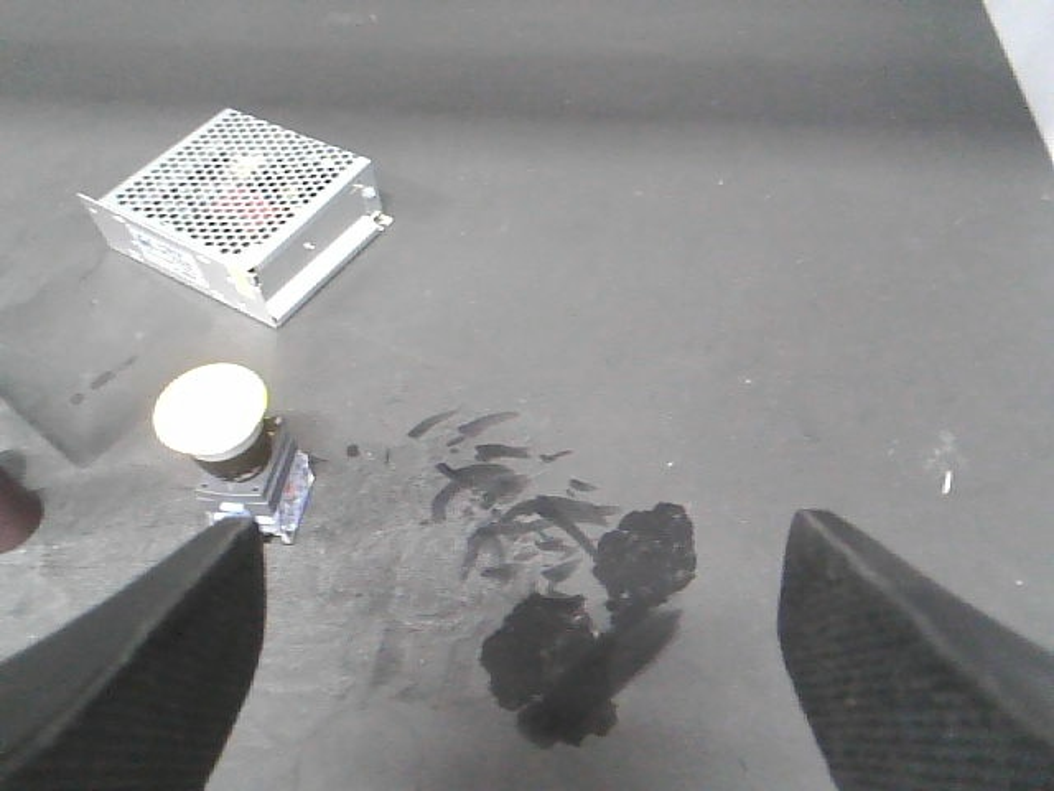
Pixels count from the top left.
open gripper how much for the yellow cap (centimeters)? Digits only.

3.9

